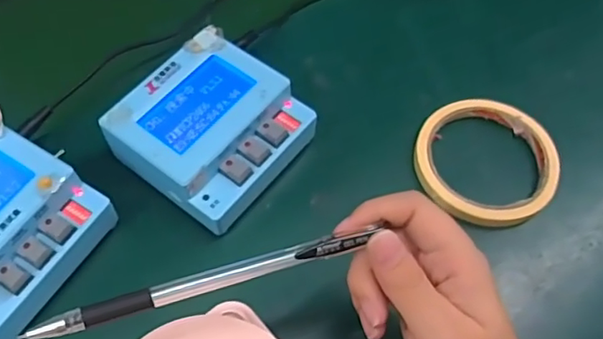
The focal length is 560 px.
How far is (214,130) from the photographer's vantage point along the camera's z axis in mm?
342

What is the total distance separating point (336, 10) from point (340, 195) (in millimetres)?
165

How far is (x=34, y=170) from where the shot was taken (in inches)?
12.58

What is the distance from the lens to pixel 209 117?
34.8 cm

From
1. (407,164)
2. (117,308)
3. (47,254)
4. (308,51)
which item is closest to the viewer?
(117,308)

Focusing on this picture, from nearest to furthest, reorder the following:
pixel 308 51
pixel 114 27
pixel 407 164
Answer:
pixel 407 164 < pixel 308 51 < pixel 114 27

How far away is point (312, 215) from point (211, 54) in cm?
12.5

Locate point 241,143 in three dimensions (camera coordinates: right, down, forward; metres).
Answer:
(-0.038, -0.016, 0.349)

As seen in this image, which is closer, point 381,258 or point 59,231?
point 381,258

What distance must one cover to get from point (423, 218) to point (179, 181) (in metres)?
0.144

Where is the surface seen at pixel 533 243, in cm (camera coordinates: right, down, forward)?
(14.8, 4.7, 36.1)

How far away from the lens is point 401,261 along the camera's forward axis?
9.69 inches

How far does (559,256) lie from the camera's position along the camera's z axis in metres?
0.352

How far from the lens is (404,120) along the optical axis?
41.1cm

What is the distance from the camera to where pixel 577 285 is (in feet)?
1.120

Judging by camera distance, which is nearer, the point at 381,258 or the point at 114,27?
the point at 381,258

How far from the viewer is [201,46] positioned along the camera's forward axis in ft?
1.221

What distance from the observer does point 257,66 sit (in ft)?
1.200

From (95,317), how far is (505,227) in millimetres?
259

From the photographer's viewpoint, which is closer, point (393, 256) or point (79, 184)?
point (393, 256)

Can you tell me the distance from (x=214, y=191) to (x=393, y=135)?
0.462 ft

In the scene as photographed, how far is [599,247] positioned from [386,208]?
0.178 meters

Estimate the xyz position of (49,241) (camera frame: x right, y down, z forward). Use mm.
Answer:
(-145, 42, 313)
